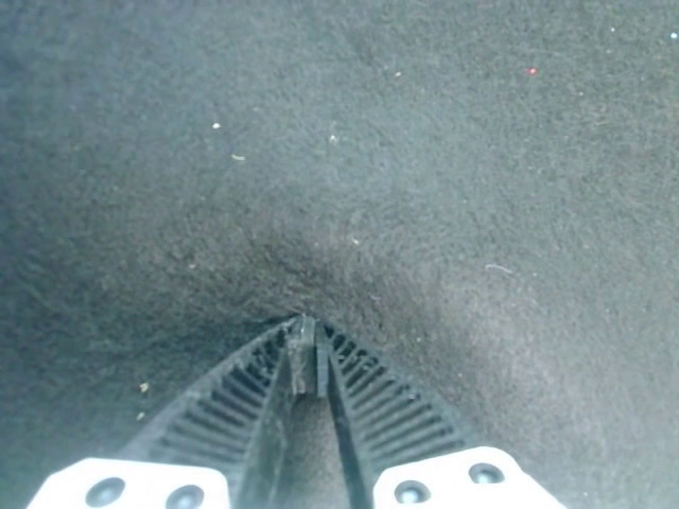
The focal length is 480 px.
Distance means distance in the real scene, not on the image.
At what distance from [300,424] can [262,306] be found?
33mm

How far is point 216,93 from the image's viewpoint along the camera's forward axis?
128 millimetres

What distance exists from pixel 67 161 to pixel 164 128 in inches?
1.00

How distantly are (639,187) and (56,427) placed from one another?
172 mm

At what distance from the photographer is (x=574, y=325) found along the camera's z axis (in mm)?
135

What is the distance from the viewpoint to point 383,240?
0.129 m

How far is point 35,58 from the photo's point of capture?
122 mm

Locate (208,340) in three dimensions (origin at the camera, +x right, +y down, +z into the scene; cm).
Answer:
(-3.7, 2.3, 12.5)

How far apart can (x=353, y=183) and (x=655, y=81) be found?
97 millimetres

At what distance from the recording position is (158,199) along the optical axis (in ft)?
0.408

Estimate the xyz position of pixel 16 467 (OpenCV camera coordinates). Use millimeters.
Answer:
(-84, 53, 119)

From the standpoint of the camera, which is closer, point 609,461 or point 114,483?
point 114,483

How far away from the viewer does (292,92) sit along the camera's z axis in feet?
0.429

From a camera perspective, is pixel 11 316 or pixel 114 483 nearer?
pixel 114 483

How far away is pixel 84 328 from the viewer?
0.398ft

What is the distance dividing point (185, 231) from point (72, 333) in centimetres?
3.7

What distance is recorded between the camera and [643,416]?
0.138 metres

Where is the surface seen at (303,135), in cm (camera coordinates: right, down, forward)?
(-1.3, -3.2, 13.0)

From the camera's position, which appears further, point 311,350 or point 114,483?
point 311,350

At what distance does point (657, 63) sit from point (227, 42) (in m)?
0.125

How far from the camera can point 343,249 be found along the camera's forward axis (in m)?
0.127
